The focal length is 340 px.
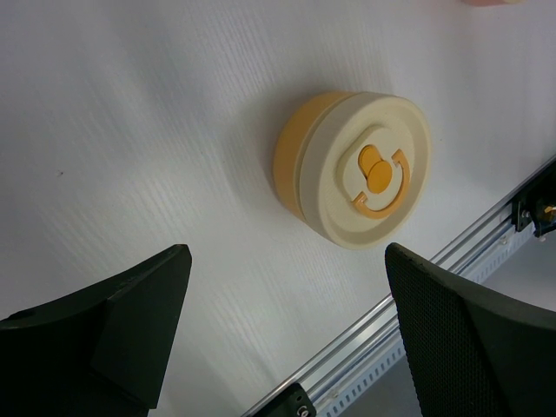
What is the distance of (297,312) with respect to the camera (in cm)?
34.7

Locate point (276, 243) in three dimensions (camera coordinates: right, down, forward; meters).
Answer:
(-0.005, 0.031, 0.302)

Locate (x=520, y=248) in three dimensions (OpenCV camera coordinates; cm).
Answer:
(41.5, 6.9, 58.4)

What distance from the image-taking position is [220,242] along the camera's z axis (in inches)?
10.71

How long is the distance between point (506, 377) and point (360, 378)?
432 millimetres

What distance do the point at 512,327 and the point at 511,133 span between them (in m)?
0.473

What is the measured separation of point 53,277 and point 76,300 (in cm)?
16.2

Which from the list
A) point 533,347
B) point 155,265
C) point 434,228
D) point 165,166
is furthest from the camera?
point 434,228

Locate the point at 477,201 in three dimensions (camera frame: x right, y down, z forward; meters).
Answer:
(0.266, -0.010, 0.459)

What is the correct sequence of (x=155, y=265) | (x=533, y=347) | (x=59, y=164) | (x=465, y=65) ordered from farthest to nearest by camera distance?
(x=465, y=65), (x=59, y=164), (x=155, y=265), (x=533, y=347)

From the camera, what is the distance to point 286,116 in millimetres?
264

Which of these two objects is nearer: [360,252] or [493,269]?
[360,252]

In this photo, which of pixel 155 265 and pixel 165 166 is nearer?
pixel 155 265

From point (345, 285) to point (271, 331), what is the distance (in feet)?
0.312

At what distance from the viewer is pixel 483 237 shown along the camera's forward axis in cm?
50.2

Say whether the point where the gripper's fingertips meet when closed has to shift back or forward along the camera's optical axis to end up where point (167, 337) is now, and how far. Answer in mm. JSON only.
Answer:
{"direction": "back", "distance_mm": 26}

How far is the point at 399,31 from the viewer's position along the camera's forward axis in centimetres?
29.2

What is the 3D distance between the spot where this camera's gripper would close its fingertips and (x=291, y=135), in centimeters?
12.3

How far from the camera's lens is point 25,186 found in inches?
7.58

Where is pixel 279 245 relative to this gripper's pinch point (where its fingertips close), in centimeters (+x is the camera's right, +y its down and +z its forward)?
(-0.4, 1.3, 15.5)

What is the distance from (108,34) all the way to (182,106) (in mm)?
56

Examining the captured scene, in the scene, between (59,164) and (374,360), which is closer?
(59,164)

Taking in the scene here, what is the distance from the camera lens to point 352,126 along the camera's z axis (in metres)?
0.218

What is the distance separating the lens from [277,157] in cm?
26.2

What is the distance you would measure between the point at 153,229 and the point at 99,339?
0.550 feet

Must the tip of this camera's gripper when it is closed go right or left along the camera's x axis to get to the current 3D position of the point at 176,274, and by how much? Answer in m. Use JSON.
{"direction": "left", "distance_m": 0.043}

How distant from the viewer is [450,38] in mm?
327
